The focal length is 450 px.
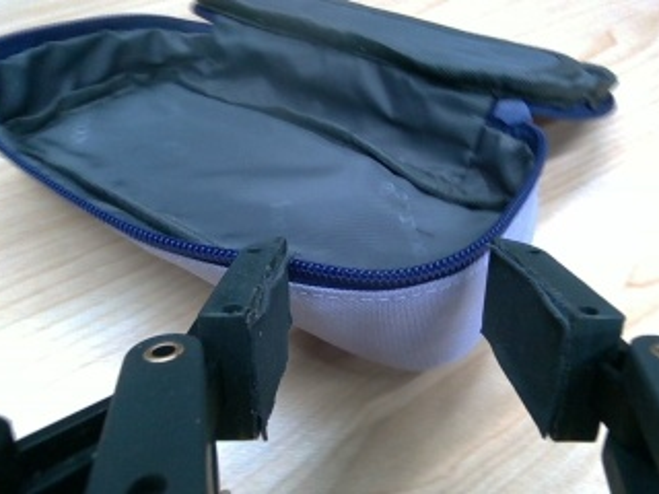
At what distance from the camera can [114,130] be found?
22.0 cm

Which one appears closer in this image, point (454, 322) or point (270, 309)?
point (270, 309)

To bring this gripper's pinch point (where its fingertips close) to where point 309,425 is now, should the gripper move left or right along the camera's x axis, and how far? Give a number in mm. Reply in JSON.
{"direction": "left", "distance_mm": 20}

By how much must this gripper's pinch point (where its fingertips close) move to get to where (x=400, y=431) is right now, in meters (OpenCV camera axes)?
(0.008, 0.049, 0.022)

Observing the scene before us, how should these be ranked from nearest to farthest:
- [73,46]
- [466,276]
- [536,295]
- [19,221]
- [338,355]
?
1. [536,295]
2. [466,276]
3. [338,355]
4. [19,221]
5. [73,46]

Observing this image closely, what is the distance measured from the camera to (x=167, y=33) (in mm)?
239

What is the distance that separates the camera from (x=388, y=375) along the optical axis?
0.475ft

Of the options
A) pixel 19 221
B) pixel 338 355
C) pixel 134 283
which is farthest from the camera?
pixel 19 221

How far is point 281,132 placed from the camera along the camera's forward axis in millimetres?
218

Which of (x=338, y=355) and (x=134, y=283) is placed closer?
(x=338, y=355)

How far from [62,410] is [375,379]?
0.325 feet

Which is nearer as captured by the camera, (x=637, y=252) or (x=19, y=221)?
(x=637, y=252)

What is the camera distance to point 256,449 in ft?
0.434

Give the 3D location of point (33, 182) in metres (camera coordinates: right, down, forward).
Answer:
(-0.136, -0.030, 0.207)

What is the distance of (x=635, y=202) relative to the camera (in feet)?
0.613

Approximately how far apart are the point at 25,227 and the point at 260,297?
161 mm

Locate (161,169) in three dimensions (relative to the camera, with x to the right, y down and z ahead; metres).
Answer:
(-0.076, -0.035, 0.205)

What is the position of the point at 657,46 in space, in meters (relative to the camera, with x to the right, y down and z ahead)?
(0.199, -0.122, 0.262)

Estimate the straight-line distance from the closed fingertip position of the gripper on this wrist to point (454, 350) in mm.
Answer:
42

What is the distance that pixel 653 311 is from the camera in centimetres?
15.5

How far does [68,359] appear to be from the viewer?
0.499ft

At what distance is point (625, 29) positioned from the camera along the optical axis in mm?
275

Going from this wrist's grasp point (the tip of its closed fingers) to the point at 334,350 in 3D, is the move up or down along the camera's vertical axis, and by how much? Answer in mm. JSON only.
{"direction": "down", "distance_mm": 29}

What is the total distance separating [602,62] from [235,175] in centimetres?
22.2

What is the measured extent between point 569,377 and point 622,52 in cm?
27.3

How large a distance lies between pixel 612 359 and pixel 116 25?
0.863ft

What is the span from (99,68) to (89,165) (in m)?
0.060
